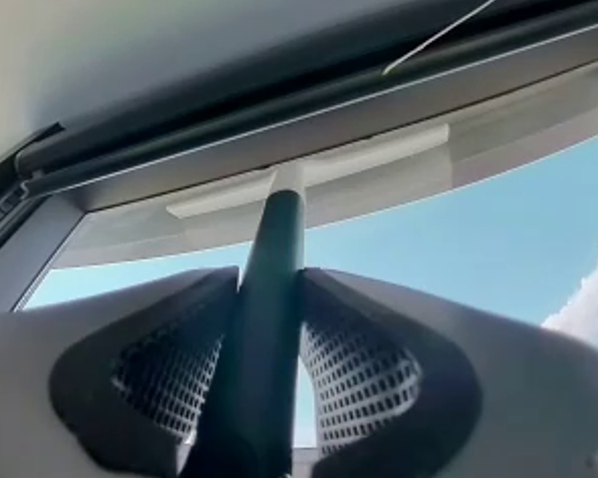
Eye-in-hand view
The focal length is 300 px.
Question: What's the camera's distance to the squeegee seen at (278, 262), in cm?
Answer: 12.1 centimeters

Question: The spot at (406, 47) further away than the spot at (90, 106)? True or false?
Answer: false

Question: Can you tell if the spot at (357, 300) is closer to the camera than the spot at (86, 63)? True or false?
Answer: true

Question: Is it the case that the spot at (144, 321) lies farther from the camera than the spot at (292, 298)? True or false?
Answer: false

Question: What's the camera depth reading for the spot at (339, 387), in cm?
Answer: 10.4 centimeters

